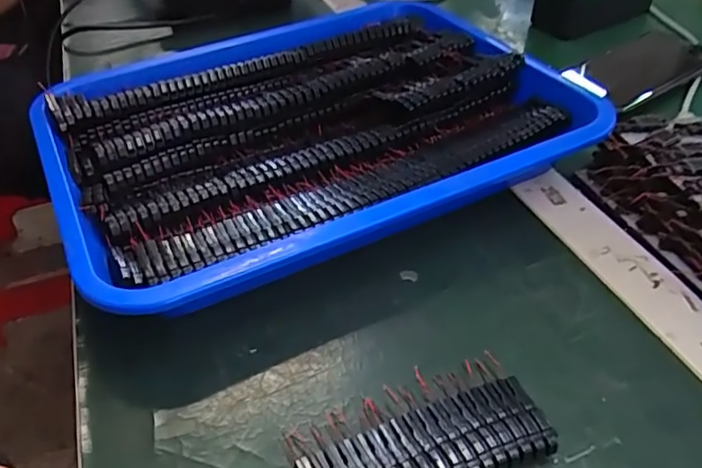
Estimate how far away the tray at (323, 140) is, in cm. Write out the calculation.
Edge pixels: (64, 251), (614, 107)
Real size ≈ 41.6 cm
Size in the image = √((614 - 64)² + (251 - 107)²) = 569 px
Focal length ≈ 600 px
Distance from the camera = focal length · real size / size in the image = 600 · 41.6 / 569 = 43.9 cm
